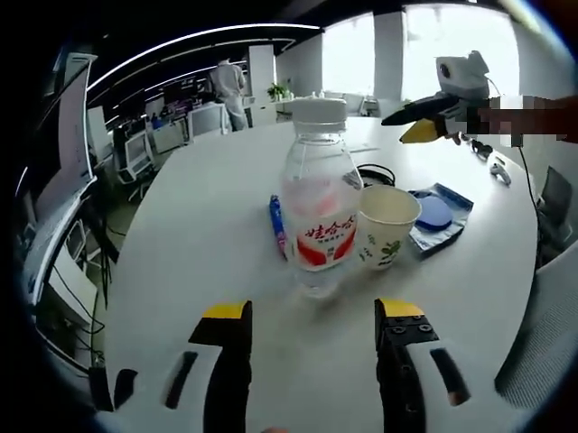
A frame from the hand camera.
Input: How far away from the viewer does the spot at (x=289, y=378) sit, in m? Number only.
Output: 0.123
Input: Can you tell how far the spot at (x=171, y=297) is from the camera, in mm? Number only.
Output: 179
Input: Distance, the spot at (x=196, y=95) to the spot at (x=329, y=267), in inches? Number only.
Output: 137.4
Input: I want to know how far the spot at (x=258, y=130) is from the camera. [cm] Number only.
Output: 81.9
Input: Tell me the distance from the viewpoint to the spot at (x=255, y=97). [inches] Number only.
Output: 166.7
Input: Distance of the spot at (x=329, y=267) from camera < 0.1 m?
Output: no
